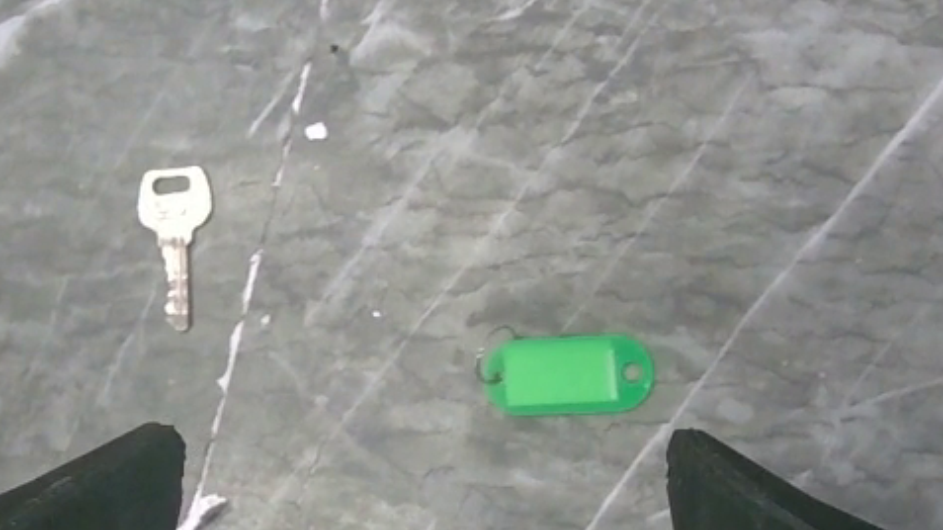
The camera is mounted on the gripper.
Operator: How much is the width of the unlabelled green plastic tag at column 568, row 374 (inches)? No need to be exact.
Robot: about 1 inch
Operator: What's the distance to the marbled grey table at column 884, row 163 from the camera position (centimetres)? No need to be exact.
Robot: about 23 centimetres
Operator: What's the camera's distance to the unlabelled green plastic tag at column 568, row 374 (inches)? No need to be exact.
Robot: about 10 inches
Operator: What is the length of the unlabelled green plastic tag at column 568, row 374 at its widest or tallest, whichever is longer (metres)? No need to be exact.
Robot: about 0.05 metres
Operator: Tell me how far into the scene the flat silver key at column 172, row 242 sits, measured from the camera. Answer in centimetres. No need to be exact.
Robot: about 28 centimetres
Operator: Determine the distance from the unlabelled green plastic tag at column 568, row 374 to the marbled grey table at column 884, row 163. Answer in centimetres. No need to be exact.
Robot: about 10 centimetres
